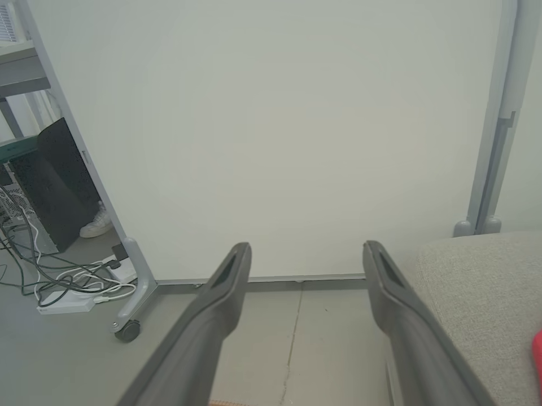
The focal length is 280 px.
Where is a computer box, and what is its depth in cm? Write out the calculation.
Position in the image: (61, 212)
Edge pixels: (3, 229), (54, 169)
Apparent span = √((54 − 3)² + (229 − 169)²) = 79 px
True span ≈ 33.0 cm
Depth = focal length × true span ÷ apparent span = 280 × 33.0 ÷ 79 = 117.0 cm
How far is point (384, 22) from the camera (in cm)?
53.3
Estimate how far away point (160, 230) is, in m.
0.790
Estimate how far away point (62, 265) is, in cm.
116.8
